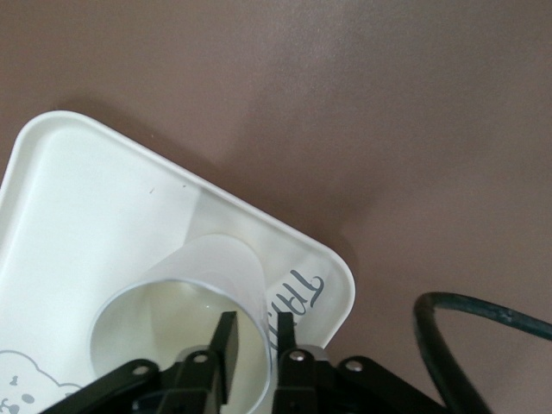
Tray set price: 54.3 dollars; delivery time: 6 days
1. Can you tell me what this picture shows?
A robot gripper's black jaws are at a white cup on a white tray with a cartoon face and lettering, on a brown surface with a dark cable to the right.
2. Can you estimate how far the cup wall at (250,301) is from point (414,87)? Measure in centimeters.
14.4 cm
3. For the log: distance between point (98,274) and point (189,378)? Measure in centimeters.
14.6 cm
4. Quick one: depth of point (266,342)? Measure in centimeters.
13.8 cm
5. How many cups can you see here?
There is one cup.
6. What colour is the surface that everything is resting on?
The surface is brown.
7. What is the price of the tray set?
54.3 dollars
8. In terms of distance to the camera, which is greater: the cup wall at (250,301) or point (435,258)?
point (435,258)
